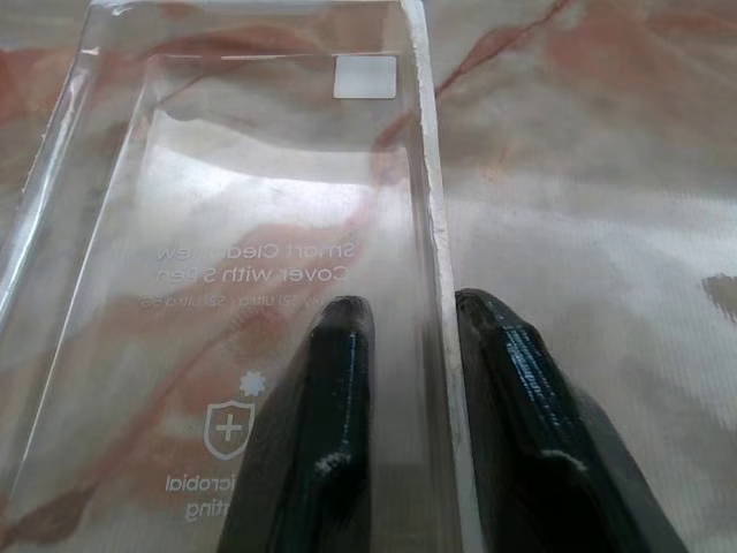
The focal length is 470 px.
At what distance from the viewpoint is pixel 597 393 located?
102mm

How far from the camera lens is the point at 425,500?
89mm

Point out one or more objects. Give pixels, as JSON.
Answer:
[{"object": "clear plastic case", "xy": [232, 230]}]

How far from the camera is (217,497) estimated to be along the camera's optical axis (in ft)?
0.307

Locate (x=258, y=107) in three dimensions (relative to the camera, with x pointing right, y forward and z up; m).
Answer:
(-0.035, 0.144, 0.052)

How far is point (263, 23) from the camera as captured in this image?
0.162m

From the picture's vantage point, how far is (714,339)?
0.354 feet

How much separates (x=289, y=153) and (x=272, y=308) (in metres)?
0.049

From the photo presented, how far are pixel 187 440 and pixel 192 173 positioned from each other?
0.073 metres

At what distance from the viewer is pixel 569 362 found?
105 millimetres

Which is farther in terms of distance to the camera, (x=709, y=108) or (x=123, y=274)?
(x=709, y=108)

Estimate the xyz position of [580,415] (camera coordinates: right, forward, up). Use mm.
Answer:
(29, 64, -19)

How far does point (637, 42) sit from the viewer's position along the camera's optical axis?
0.521ft

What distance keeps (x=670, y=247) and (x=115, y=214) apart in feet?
0.480

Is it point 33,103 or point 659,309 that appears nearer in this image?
point 659,309

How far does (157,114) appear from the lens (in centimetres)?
14.3

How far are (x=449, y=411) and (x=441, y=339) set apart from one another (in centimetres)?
1.7

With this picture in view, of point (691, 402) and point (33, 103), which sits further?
point (33, 103)
